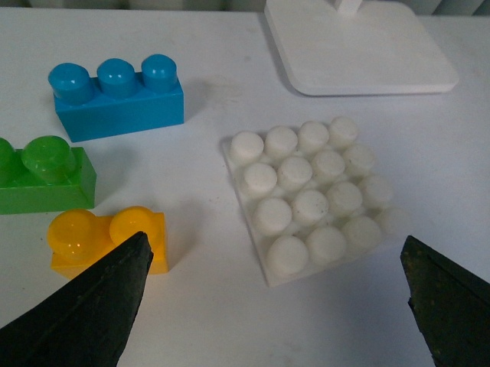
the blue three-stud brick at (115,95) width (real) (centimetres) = 6.2
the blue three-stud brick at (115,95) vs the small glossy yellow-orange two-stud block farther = blue three-stud brick
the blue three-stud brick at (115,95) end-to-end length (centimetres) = 9.5
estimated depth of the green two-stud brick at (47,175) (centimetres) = 18.5
